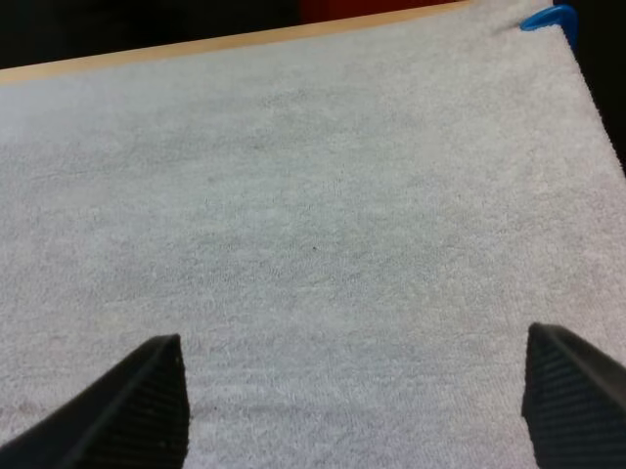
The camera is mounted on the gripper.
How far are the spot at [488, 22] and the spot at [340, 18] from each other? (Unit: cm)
Around 18 cm.
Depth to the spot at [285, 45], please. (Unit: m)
Around 0.64 m.
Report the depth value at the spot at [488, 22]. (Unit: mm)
Around 590 mm.
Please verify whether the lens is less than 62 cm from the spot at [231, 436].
Yes.
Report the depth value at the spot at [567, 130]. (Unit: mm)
Around 488 mm.
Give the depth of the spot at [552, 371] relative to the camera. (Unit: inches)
Around 4 in.
